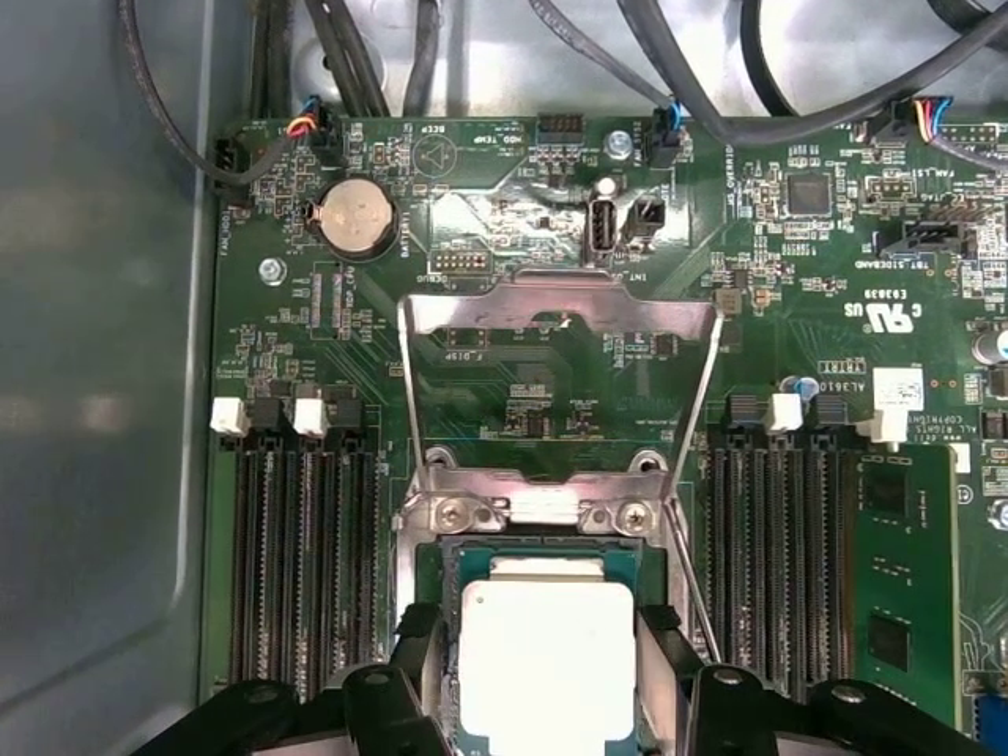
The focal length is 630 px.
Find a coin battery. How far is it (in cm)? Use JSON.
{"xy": [356, 214], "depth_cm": 16.6}
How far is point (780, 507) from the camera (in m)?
0.160
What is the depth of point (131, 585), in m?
0.140
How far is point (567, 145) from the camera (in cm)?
17.2
